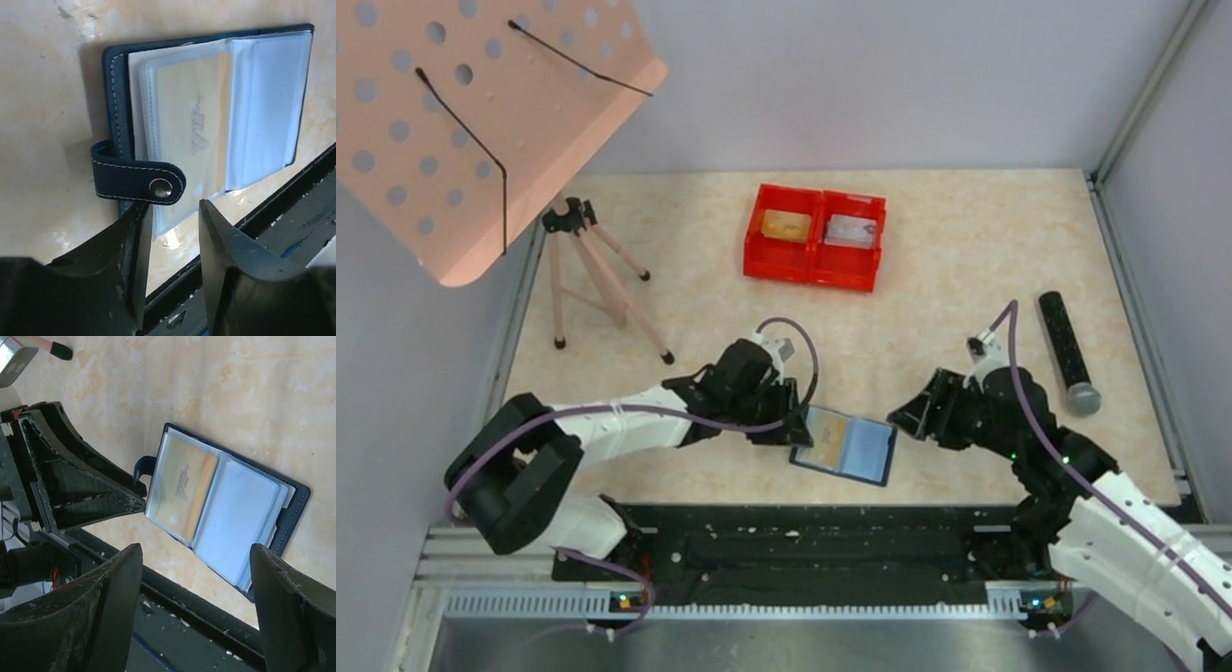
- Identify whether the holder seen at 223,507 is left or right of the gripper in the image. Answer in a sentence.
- Relative to the end effector, the holder seen at 223,507 falls on the right.
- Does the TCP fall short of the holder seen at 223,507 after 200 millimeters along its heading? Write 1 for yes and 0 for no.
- 0
